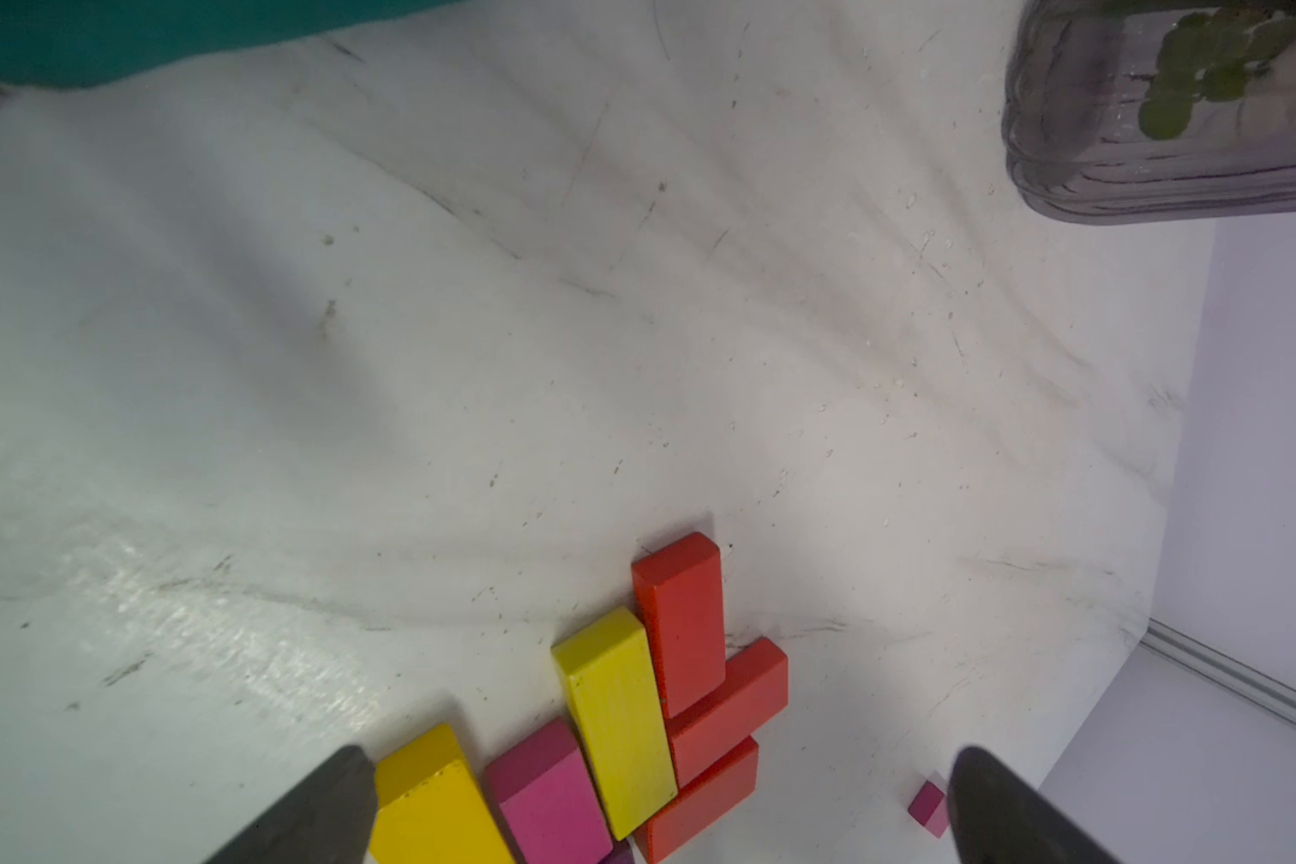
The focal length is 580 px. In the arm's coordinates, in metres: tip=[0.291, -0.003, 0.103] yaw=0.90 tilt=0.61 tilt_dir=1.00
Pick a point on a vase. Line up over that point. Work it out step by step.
Vase: at (1248, 122)
Going straight down, the gripper lands at: (488, 536)
Offset right in the picture ≈ 0.222 m
Offset up in the picture ≈ 0.100 m
Picture right, in the arm's axes = (cos(yaw), sin(yaw)) = (cos(0.90), sin(0.90)) = (0.622, 0.783)
Picture up, in the arm's axes = (-sin(yaw), cos(yaw)) = (-0.783, 0.622)
Move = offset right × picture right + offset up × picture up = 0.222 × (0.622, 0.783) + 0.100 × (-0.783, 0.622) = (0.060, 0.236) m
Target = tip + move = (0.291, -0.003) + (0.060, 0.236) = (0.351, 0.233) m
Length of the move = √(0.060² + 0.236²) = 0.244 m
Already lined up (within 0.02 m)? 0.244 ≥ 0.02, so no
